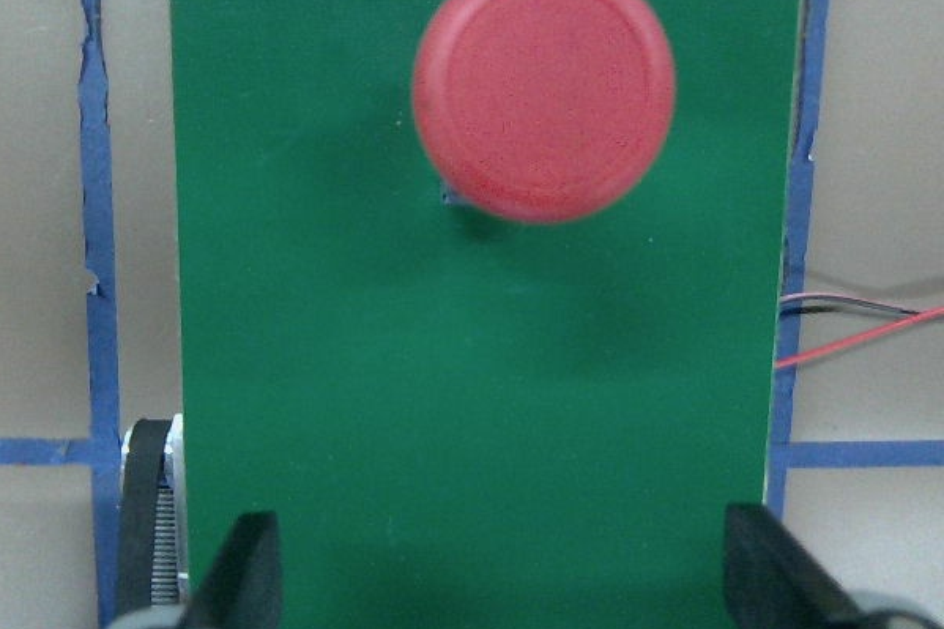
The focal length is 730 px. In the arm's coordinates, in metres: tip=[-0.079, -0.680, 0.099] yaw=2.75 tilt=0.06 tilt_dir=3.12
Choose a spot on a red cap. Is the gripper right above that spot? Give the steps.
Red cap: at (542, 85)
Going straight down, the gripper lands at: (483, 476)
Gap right in the image ~ 0.007 m
Gap up in the image ~ 0.091 m
Image right, in the arm's axes = (cos(yaw), sin(yaw)) = (cos(2.75), sin(2.75)) = (-0.924, 0.382)
Image up, in the arm's axes = (-sin(yaw), cos(yaw)) = (-0.382, -0.924)
Move = gap right * image right + gap up * image up = 0.007 * (-0.924, 0.382) + 0.091 * (-0.382, -0.924) = (-0.041, -0.081) m
Goal = tip + move = (-0.079, -0.680) + (-0.041, -0.081) = (-0.120, -0.761) m
Distance to move = sqrt((-0.041)**2 + (-0.081)**2) = 0.091 m
Lined up (within 0.02 m)? 0.091 >= 0.02, so no
